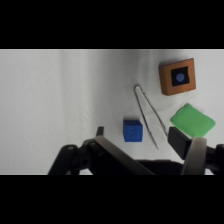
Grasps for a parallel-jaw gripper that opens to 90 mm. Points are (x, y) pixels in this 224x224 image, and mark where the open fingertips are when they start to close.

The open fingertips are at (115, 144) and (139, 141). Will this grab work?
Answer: No

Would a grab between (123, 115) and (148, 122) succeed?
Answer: No

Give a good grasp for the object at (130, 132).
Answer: [[120, 130], [143, 130]]

